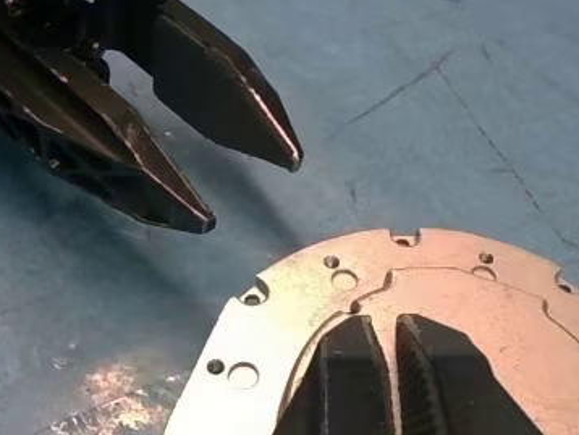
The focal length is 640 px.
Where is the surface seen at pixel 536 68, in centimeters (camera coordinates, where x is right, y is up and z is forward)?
(9.7, 5.8, 25.5)

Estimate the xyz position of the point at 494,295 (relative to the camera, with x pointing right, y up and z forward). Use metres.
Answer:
(0.039, -0.015, 0.121)

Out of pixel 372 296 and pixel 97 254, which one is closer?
pixel 372 296

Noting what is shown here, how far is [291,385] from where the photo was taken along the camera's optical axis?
110 millimetres

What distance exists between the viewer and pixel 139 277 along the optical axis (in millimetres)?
175

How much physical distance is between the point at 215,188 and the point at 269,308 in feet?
0.279

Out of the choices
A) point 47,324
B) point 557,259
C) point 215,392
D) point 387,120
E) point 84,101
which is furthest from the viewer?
point 387,120

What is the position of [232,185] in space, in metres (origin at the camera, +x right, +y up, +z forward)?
(-0.017, 0.010, 0.201)

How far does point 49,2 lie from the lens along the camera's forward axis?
0.170m

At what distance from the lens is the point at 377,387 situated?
2.96 inches

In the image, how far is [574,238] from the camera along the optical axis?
0.638 feet

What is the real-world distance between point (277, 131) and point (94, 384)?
0.247 feet

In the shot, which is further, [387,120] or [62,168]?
[387,120]

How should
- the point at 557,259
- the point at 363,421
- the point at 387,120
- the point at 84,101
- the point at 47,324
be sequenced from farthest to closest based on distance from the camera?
the point at 387,120 > the point at 557,259 > the point at 47,324 > the point at 84,101 > the point at 363,421

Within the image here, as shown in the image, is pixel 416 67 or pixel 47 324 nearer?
pixel 47 324

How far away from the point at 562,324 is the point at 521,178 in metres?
0.099

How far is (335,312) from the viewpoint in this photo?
0.394 feet

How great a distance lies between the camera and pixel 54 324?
0.537ft

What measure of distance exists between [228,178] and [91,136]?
0.213 feet

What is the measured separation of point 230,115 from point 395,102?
0.276ft

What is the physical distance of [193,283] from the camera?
0.573ft

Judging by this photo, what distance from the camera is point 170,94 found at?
0.185 m
